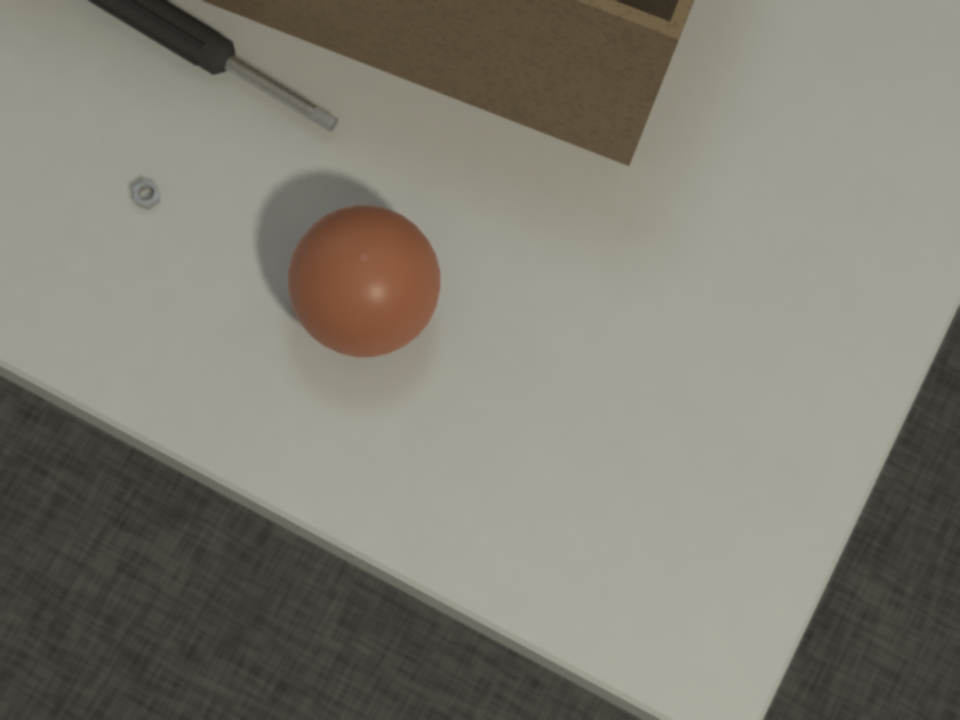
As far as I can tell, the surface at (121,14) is 72 cm from the camera.
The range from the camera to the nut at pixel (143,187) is 71 cm.
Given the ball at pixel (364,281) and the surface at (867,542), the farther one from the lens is the surface at (867,542).
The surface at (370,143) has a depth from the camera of 72 cm.
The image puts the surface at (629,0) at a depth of 74 cm.
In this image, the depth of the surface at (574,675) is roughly 68 cm.
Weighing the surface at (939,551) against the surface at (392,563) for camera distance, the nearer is the surface at (392,563).
